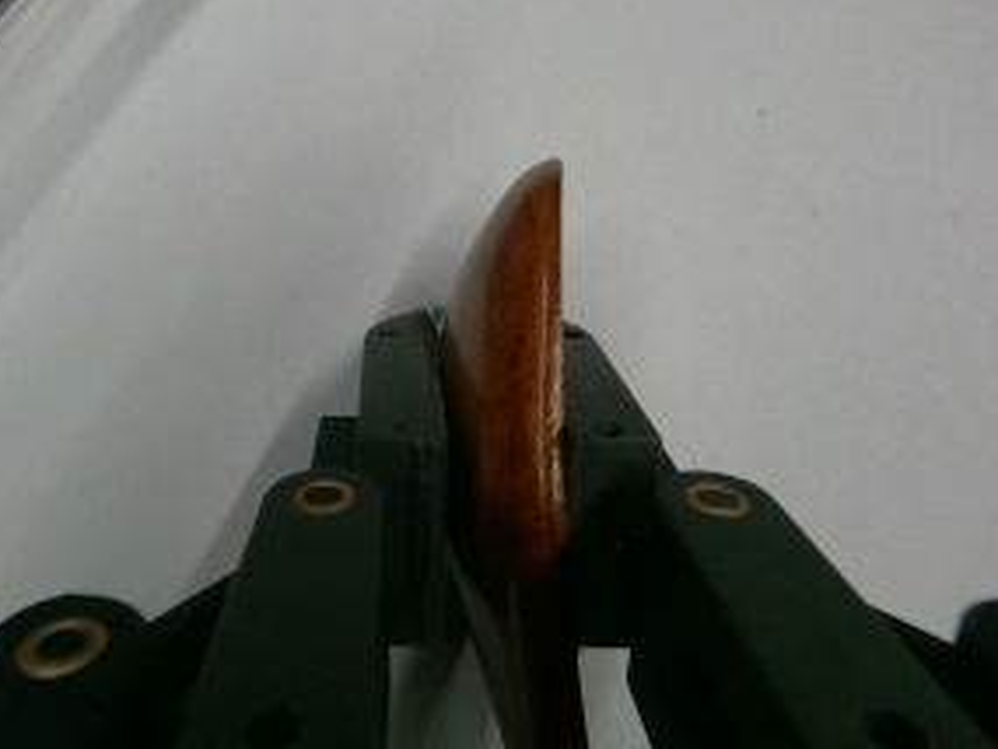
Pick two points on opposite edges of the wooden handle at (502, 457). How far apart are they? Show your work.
Physical size: about 1.0 cm
Opposite edges: (463, 459), (561, 455)
Size in the image = sqrt((561 - 463)^2 + (459 - 455)^2) = 98 px
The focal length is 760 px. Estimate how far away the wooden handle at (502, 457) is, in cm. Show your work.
Distance from the camera = focal length * physical size / size in the image = 760 * 1.0 / 98 = 7.8 cm
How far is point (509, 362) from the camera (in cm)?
7.9
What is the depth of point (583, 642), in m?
0.077
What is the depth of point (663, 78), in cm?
14.4
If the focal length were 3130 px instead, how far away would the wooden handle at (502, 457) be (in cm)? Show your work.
Distance from the camera = focal length * physical size / size in the image = 3130 * 1.0 / 98 = 31.9 cm
